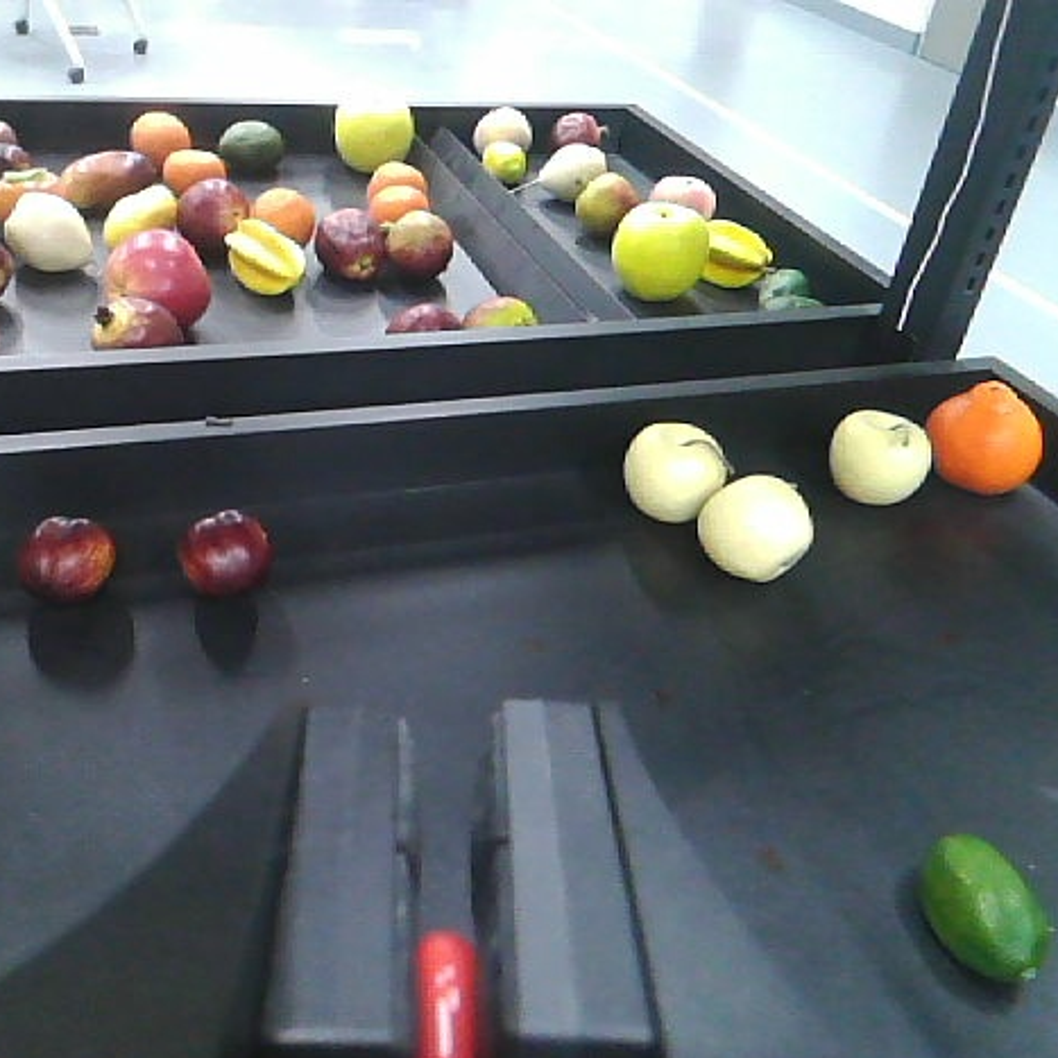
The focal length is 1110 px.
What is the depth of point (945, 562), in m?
0.91
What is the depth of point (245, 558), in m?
0.77
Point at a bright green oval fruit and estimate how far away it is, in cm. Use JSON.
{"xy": [254, 146], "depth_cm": 146.0}
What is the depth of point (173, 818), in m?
0.64
